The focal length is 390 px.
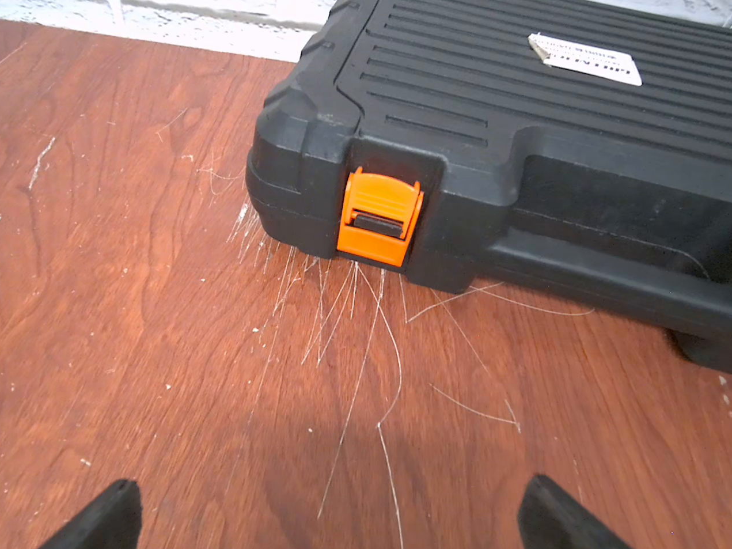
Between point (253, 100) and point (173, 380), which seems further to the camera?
point (253, 100)

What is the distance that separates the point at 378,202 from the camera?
0.181 meters

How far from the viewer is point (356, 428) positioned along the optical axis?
172 millimetres

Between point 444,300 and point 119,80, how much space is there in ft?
1.051

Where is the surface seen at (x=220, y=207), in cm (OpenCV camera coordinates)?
(-9.4, -4.0, 24.2)

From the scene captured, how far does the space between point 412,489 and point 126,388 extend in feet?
0.436

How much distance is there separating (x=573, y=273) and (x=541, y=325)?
4.2 cm

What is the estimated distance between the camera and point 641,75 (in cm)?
24.4

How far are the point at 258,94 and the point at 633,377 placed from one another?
32.2cm

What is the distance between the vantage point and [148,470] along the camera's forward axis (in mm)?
150

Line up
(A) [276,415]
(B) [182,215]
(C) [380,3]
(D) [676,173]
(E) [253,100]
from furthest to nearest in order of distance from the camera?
1. (E) [253,100]
2. (C) [380,3]
3. (B) [182,215]
4. (D) [676,173]
5. (A) [276,415]

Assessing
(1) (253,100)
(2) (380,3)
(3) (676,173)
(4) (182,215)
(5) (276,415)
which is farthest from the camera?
(1) (253,100)

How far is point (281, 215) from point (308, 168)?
3.3 cm

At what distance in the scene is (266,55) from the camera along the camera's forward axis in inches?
15.75

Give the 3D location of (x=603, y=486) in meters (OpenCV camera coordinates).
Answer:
(0.101, 0.085, 0.175)

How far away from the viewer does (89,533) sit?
7.1 cm

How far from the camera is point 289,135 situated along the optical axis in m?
0.173

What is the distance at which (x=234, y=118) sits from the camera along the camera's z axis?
0.995 feet

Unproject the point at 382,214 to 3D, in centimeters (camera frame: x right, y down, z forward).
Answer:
(0.7, -2.7, 18.4)

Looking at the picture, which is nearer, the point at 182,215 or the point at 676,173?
the point at 676,173

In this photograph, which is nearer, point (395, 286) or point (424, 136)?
point (424, 136)

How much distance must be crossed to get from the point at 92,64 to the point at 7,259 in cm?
21.7

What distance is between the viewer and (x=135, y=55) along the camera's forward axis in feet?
1.136
